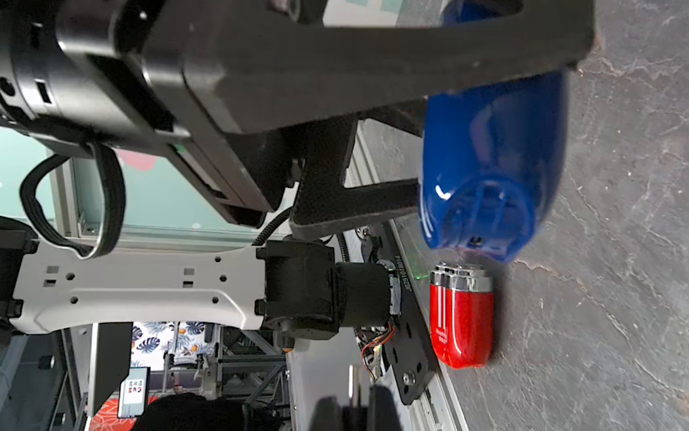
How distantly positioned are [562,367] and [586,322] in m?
0.030

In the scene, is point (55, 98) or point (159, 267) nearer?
point (55, 98)

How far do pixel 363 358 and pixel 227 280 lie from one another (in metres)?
0.198

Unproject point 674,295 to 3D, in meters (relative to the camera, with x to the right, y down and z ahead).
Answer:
(0.135, 0.030, 0.180)

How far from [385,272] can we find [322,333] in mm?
83

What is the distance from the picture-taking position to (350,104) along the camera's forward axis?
7.7cm

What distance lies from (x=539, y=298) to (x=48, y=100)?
24.7 centimetres

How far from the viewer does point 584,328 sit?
0.734ft

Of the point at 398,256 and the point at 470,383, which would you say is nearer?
the point at 470,383

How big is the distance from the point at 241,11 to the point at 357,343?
0.459m

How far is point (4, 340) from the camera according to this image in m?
0.343

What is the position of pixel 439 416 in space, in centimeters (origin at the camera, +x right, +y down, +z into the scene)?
(7.7, 14.7, 36.2)

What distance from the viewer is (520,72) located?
8.2cm

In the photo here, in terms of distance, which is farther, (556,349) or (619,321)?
(556,349)

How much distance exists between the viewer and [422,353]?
1.258 ft

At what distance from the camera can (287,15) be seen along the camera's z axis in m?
0.082

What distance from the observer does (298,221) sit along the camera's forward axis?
5.71 inches

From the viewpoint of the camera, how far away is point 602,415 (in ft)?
0.705

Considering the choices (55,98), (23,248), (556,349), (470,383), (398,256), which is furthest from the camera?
(398,256)

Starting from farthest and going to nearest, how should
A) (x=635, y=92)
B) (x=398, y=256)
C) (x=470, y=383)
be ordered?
(x=398, y=256) → (x=470, y=383) → (x=635, y=92)

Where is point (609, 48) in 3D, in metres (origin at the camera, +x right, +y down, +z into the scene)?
(0.129, -0.076, 0.208)

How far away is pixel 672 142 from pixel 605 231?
0.159 ft

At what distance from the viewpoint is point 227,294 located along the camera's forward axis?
1.242ft
